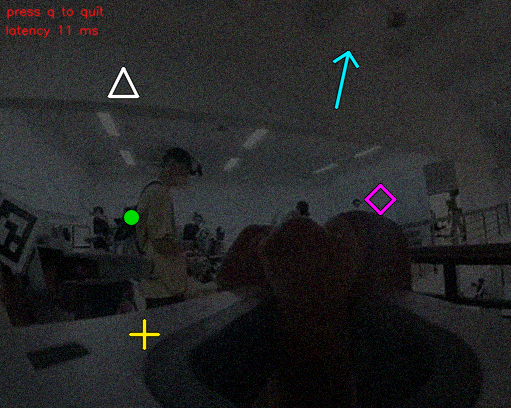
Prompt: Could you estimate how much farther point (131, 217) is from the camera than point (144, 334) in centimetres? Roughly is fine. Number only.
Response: 149

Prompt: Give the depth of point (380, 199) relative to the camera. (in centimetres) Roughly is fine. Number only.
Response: 554

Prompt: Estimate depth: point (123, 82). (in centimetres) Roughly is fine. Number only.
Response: 178

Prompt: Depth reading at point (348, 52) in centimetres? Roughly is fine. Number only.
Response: 267

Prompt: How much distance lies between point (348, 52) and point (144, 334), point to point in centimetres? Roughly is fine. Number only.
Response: 364

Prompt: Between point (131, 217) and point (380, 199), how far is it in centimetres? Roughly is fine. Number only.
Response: 573

